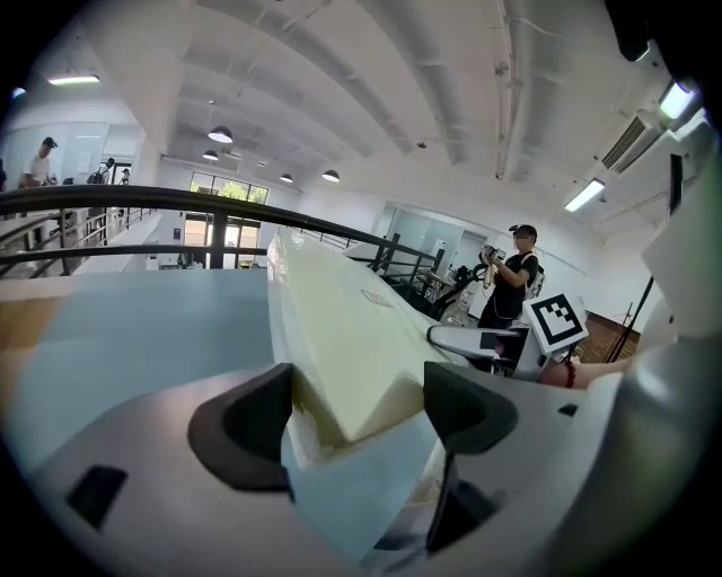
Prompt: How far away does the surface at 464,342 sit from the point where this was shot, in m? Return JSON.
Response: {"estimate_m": 0.179}

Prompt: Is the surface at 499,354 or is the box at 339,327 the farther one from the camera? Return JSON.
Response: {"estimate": "surface at 499,354"}

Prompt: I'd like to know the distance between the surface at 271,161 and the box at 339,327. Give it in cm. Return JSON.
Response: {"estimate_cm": 663.9}

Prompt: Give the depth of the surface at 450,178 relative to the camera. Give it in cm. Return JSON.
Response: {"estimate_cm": 367.7}

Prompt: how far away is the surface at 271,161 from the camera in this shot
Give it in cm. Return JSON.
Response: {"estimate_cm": 440.0}

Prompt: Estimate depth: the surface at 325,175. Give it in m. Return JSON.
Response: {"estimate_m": 4.059}

